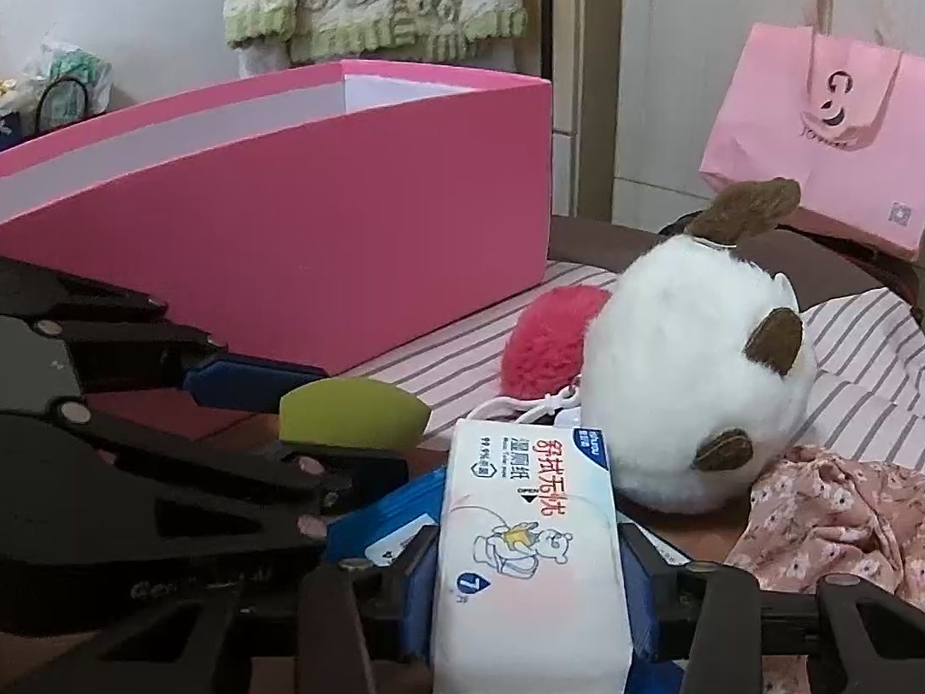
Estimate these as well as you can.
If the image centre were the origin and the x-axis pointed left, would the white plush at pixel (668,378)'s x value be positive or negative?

Negative

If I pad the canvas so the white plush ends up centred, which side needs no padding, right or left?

Left

